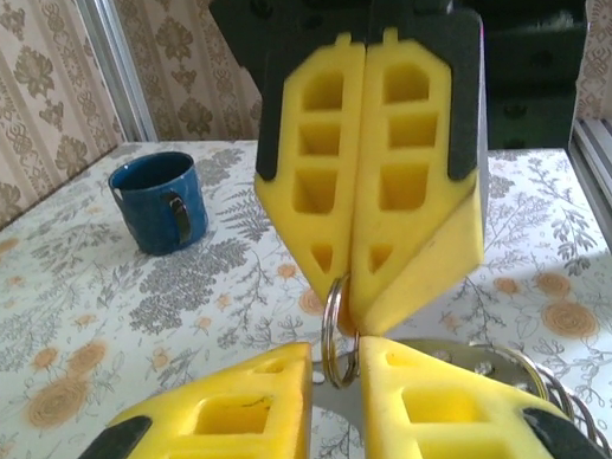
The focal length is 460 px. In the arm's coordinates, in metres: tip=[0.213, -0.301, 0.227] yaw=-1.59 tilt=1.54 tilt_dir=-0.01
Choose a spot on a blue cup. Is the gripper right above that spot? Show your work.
Blue cup: at (163, 205)
Going straight down, the gripper lands at: (336, 362)
Gap right in the picture ≈ -0.188 m
Gap up in the picture ≈ 0.334 m
Picture right, in the arm's axes = (cos(yaw), sin(yaw)) = (cos(-1.59), sin(-1.59)) = (-0.019, -1.000)
Picture up, in the arm's axes = (-sin(yaw), cos(yaw)) = (1.000, -0.019)
Move = gap right × picture right + gap up × picture up = -0.188 × (-0.019, -1.000) + 0.334 × (1.000, -0.019) = (0.338, 0.182) m
Target = tip + move = (0.213, -0.301) + (0.338, 0.182) = (0.551, -0.119) m
Length of the move = √(0.338² + 0.182²) = 0.384 m
Lined up (within 0.02 m)? 0.384 ≥ 0.02, so no
